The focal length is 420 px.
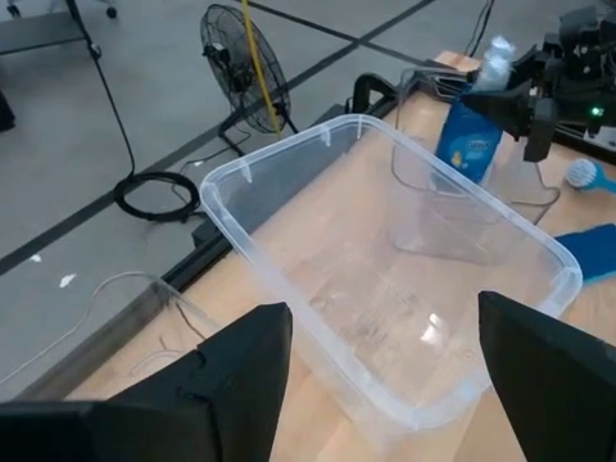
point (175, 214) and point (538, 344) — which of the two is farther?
point (175, 214)

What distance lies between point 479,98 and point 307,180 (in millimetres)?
219

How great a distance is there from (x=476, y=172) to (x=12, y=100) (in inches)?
101.61

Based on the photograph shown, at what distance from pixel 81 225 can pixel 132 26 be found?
1.882m

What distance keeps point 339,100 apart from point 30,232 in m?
1.559

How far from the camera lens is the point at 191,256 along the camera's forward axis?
1.498ft

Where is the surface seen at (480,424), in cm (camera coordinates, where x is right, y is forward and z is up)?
(15.0, 34.6, -16.8)

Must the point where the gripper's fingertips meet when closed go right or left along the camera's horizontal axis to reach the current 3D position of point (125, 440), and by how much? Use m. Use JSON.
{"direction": "left", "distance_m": 0.037}

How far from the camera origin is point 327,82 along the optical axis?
7.922 ft

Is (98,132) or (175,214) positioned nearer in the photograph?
(175,214)

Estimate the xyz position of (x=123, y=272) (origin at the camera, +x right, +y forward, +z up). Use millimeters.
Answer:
(-651, 1533, -149)

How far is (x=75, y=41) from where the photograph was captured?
276.0 centimetres

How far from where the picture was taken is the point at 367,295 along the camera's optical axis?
43.7 cm

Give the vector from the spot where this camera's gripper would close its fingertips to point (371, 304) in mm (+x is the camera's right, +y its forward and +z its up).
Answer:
(48, 321, -57)

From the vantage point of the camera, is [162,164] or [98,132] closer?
[162,164]

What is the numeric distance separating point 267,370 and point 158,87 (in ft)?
8.558

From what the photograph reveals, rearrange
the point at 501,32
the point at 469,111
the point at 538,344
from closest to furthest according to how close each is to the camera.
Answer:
1. the point at 538,344
2. the point at 469,111
3. the point at 501,32

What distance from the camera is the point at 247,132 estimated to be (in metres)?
2.050

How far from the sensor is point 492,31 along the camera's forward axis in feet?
9.342

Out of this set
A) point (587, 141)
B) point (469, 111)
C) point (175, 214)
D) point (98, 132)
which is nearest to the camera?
point (469, 111)

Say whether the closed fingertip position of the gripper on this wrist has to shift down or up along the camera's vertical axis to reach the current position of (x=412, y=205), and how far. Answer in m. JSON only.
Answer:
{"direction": "up", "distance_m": 0.045}

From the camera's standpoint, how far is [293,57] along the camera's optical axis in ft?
8.667

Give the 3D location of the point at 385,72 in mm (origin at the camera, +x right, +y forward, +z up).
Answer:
(475, 2496, 961)

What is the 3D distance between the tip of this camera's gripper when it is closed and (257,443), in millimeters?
45

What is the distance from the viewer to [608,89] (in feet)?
1.207

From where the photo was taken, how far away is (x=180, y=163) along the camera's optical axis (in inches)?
76.76

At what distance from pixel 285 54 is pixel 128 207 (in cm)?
156.7
